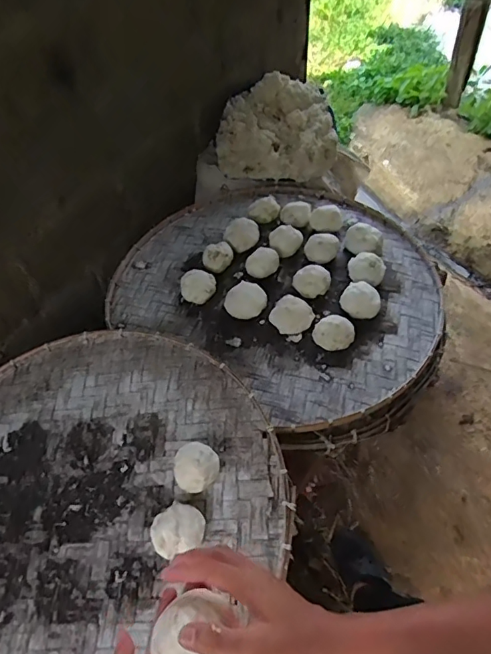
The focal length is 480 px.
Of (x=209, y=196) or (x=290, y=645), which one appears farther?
(x=209, y=196)

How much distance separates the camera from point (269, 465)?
800 mm

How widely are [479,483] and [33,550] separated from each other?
1.245 m

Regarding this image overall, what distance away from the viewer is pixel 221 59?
4.380 ft

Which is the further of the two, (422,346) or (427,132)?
(427,132)

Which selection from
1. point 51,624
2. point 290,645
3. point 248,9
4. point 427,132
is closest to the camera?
point 290,645

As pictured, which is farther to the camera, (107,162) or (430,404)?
(430,404)

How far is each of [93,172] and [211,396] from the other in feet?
1.993

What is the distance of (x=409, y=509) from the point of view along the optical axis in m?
1.406

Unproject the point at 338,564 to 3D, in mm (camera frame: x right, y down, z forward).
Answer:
(254, 646, 1313)

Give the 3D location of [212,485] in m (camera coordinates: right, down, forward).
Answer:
(-0.054, 0.261, 0.793)

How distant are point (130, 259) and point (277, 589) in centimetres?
90.9

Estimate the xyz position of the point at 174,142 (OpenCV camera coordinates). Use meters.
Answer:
(-0.190, -0.498, 1.299)

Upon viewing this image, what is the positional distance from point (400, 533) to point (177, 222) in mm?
1056

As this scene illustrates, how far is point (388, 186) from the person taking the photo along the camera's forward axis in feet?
7.904

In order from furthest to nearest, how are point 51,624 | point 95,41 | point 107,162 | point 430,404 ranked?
point 430,404 → point 107,162 → point 95,41 → point 51,624

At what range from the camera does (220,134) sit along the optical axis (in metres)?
1.339

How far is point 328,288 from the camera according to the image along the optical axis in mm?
1037

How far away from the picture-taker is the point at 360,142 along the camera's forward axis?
2611 mm

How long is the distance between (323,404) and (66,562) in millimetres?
493

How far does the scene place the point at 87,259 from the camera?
1197mm

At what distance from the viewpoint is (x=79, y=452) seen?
2.815ft

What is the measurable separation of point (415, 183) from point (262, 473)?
199.8 cm
